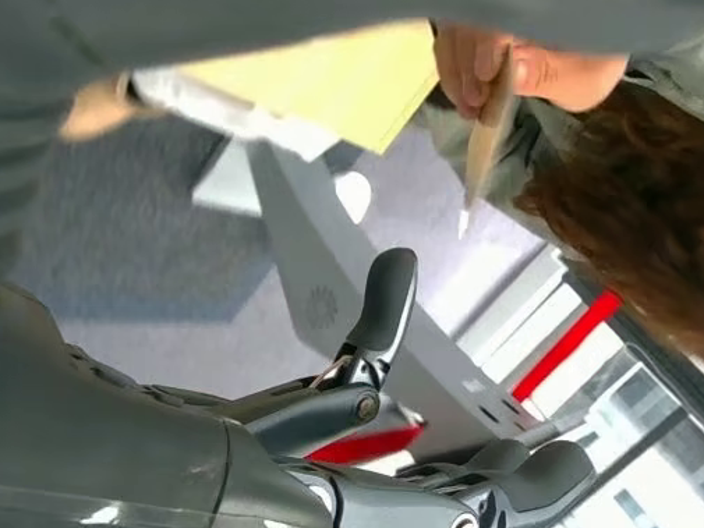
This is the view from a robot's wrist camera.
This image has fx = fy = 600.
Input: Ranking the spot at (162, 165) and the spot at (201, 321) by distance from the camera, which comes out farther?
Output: the spot at (201, 321)
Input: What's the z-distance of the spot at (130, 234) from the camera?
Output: 1.49 m
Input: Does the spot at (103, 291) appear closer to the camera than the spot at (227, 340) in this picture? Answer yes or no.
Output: yes
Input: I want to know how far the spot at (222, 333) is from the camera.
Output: 1.98 m
